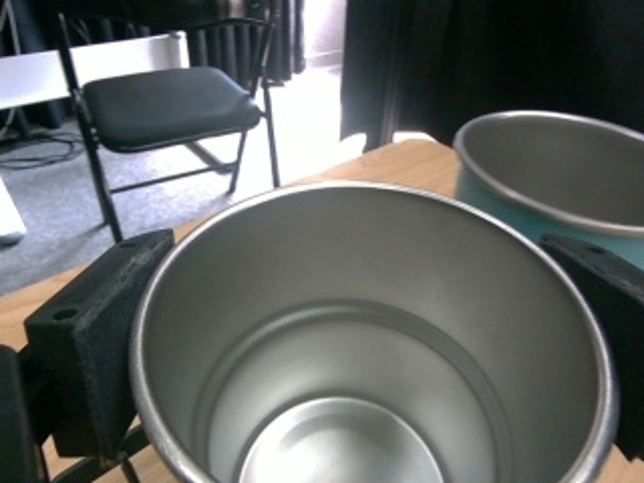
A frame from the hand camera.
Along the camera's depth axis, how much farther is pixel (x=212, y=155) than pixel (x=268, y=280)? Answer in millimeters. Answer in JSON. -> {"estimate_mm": 1584}
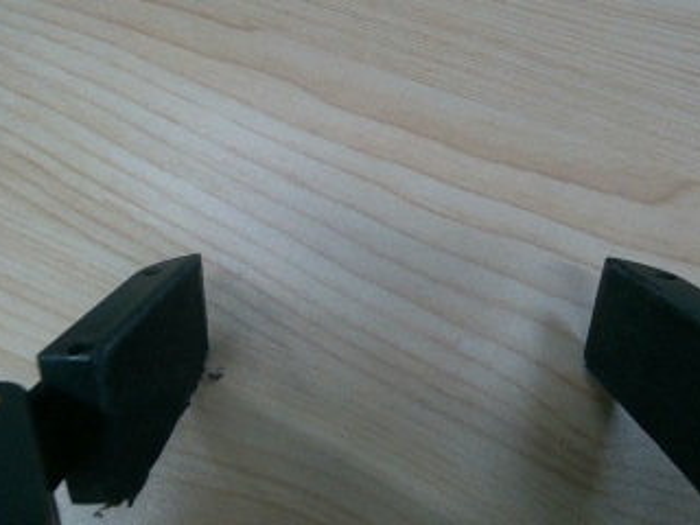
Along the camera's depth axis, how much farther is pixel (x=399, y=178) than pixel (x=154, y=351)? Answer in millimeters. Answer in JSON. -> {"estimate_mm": 52}
